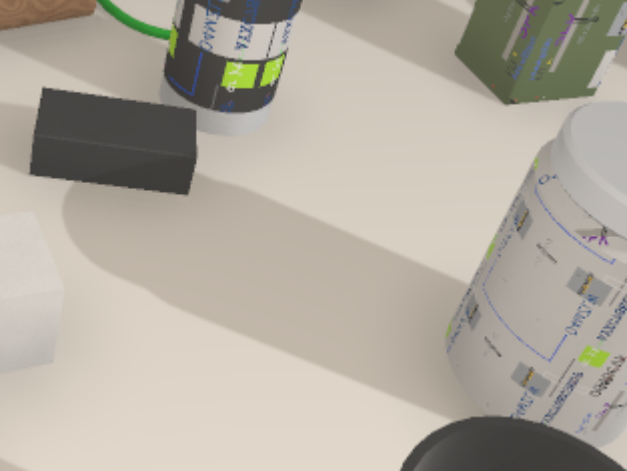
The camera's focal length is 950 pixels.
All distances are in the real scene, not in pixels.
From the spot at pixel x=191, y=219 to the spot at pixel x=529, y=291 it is 16.1 centimetres.
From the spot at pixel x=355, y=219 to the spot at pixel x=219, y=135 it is 8.5 centimetres.
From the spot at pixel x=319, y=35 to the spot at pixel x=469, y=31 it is 9.6 centimetres.
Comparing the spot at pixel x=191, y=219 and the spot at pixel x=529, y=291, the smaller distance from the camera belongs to the spot at pixel x=529, y=291.
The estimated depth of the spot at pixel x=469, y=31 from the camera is 60.9 centimetres.
